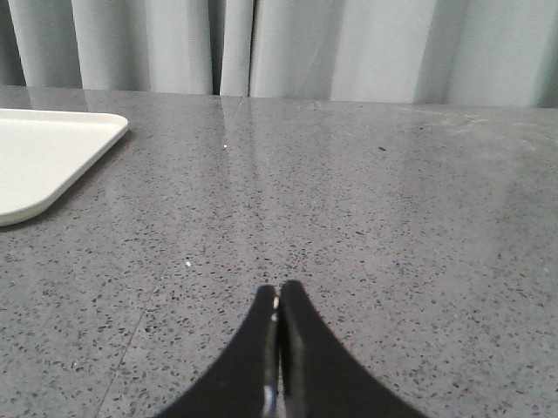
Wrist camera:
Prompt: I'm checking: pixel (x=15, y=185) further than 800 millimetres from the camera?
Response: no

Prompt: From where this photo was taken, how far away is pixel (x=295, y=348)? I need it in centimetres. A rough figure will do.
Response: Roughly 8 centimetres from the viewpoint.

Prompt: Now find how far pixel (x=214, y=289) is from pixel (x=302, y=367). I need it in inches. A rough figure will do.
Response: Looks like 7 inches.

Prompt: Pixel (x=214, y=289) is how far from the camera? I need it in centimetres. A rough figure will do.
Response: 24 centimetres.

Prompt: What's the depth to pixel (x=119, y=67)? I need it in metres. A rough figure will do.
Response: 0.62 metres.

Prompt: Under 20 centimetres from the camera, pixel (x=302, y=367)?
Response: yes

